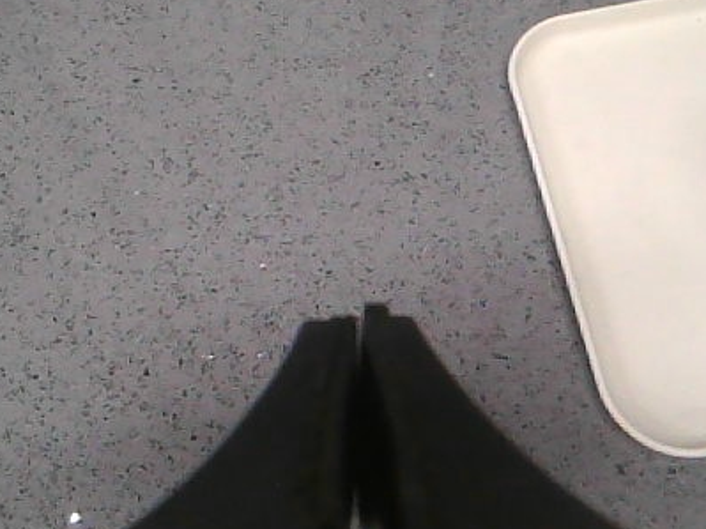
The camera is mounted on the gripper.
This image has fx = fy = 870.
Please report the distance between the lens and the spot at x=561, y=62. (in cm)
44.1
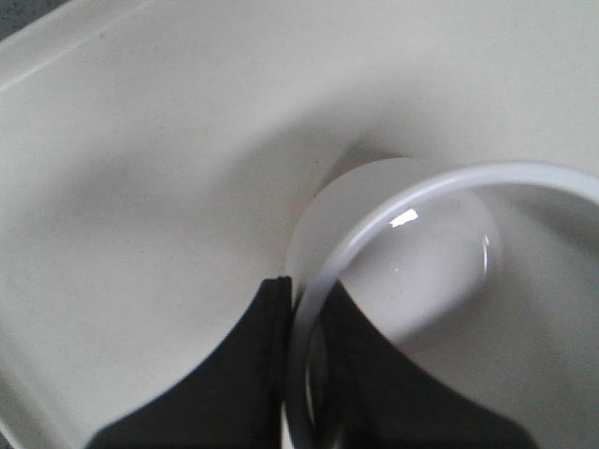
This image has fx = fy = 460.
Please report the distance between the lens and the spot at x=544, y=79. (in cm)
19.8
